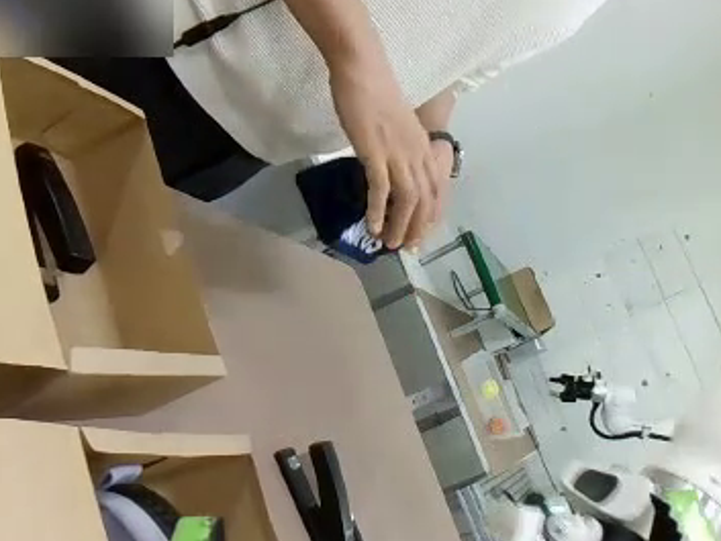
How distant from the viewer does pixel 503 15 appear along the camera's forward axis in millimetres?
791

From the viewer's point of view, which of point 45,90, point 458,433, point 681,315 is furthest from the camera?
point 681,315

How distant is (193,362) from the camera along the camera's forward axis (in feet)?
1.66

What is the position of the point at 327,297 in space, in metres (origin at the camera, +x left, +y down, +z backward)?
(0.046, 0.037, -1.040)

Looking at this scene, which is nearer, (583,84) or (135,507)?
(135,507)

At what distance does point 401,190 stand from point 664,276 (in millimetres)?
3159

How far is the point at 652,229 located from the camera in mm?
3501

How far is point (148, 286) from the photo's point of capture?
599 millimetres

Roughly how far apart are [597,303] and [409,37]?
2.99m

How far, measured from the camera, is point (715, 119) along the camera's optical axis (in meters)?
3.50

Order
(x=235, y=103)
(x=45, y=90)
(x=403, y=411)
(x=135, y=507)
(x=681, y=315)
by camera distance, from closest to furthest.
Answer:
(x=135, y=507) < (x=45, y=90) < (x=235, y=103) < (x=403, y=411) < (x=681, y=315)

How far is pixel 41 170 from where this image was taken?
551 millimetres

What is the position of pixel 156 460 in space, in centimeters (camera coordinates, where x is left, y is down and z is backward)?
(12.8, 11.6, -43.9)

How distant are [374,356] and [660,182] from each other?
290.6 centimetres

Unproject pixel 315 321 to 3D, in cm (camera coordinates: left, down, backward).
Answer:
(5.9, 6.6, -96.3)

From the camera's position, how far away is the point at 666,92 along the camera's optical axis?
11.788 feet

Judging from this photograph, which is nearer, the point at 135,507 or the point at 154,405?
the point at 135,507

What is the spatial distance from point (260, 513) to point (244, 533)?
0.84 inches

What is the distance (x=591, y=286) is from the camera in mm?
3556

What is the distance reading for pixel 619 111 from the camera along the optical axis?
3.65m

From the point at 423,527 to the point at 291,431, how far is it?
31.6 cm

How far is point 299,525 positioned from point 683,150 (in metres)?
3.43

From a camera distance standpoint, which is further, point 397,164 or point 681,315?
point 681,315
